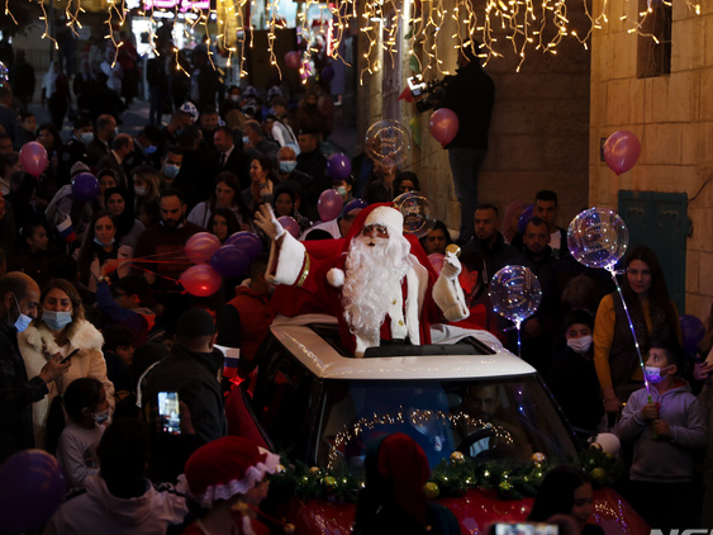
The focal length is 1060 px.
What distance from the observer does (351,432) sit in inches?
209

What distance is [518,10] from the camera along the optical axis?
13836 millimetres

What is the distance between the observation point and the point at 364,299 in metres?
6.55

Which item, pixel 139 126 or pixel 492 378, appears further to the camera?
pixel 139 126

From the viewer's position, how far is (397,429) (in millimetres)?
5297

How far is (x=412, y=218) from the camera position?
8253 mm

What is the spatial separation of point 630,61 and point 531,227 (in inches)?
139

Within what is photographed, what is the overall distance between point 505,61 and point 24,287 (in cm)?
902

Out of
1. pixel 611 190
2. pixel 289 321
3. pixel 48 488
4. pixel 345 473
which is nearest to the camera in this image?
pixel 48 488

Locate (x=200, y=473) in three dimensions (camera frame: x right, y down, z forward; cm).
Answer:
(-60, 79, 407)

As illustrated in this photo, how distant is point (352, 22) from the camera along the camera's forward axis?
89.1ft

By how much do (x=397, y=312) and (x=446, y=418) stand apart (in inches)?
55.1

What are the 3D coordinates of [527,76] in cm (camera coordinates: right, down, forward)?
(228, -254, 1409)

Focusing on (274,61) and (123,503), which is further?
(274,61)

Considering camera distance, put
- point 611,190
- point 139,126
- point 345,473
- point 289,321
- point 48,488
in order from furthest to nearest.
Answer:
point 139,126 → point 611,190 → point 289,321 → point 345,473 → point 48,488

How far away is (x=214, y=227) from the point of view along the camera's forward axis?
9.90 m

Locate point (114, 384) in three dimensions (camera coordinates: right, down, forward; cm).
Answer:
(-158, 76, 693)

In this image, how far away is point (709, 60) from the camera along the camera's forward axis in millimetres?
10033

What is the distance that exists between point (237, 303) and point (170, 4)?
744 inches

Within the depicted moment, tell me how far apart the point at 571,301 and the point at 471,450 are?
9.14ft

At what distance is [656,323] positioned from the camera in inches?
277

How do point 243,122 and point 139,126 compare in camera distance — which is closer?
point 243,122

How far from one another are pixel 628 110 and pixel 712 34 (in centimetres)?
166
